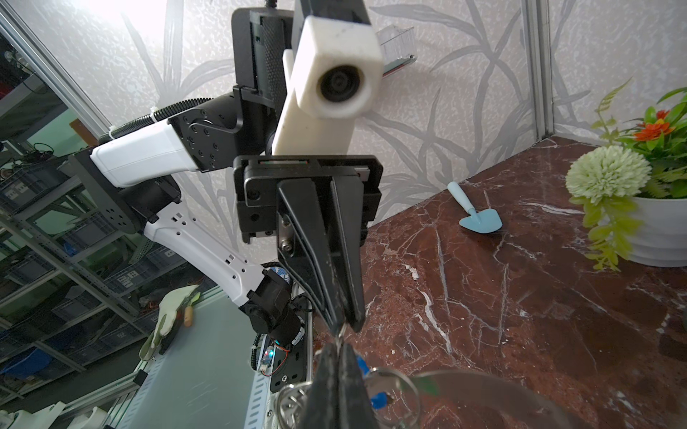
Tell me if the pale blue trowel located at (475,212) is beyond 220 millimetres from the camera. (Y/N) Y.
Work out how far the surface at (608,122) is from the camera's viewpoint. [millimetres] The depth is 297 millimetres.
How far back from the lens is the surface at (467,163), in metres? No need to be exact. Roughly 0.72 metres.
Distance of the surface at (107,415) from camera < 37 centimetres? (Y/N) N.
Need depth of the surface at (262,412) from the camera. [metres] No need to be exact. I'd say 0.41 metres.
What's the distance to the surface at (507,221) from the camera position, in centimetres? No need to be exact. Roughly 48 centimetres.
